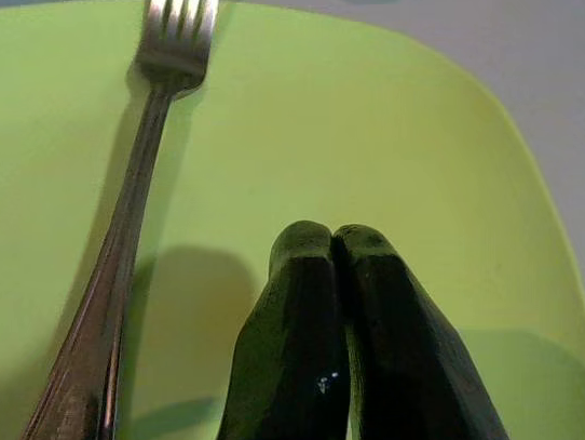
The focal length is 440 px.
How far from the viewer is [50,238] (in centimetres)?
11.4

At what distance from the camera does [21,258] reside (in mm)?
110

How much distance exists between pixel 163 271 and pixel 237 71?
0.08 m

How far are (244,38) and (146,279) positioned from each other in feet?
0.32

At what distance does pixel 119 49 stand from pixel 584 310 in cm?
16.7

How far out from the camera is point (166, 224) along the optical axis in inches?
4.83

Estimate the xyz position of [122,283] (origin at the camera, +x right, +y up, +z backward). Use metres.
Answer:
(-0.041, -0.016, -0.107)

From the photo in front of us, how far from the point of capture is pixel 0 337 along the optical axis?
9.9 cm

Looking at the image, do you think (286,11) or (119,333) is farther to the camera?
(286,11)

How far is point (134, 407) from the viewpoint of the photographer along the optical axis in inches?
3.80

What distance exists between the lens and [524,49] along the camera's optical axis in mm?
227

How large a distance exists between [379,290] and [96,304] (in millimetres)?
71

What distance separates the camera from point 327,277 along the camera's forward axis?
75 mm

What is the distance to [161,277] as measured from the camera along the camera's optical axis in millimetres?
114

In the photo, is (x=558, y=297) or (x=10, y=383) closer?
(x=10, y=383)

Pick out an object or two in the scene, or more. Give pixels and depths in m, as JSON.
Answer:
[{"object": "fork handle", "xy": [104, 310], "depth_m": 0.106}]

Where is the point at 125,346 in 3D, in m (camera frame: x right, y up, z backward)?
(-0.039, -0.029, -0.103)

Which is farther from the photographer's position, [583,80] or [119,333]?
[583,80]
